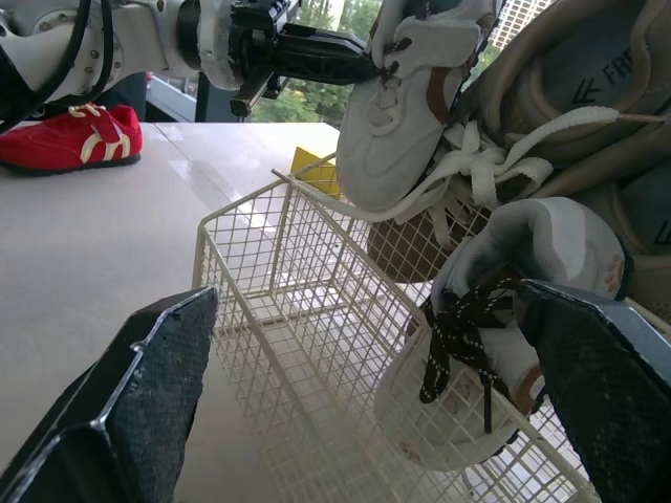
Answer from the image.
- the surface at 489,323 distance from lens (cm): 15.6
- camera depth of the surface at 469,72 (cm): 22.4
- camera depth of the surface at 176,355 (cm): 7.7
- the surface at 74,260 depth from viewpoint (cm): 36.6
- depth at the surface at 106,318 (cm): 32.4
